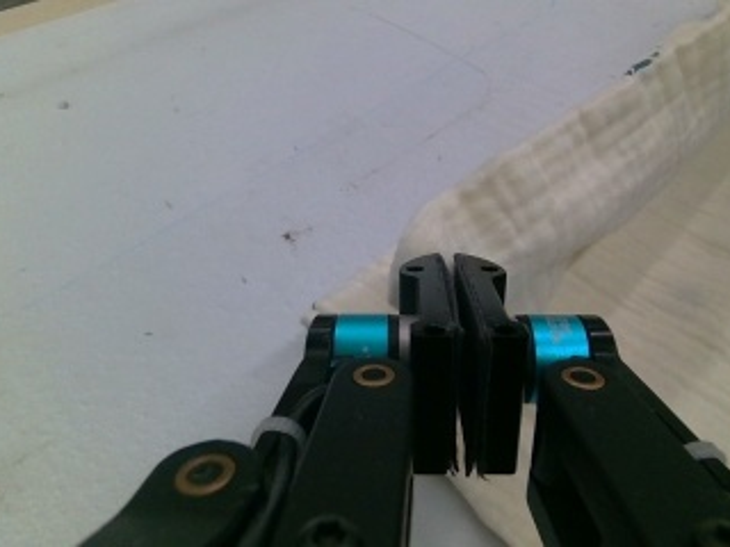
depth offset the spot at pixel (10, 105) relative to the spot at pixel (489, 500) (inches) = 4.8
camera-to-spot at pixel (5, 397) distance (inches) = 6.7
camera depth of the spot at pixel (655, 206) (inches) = 8.9
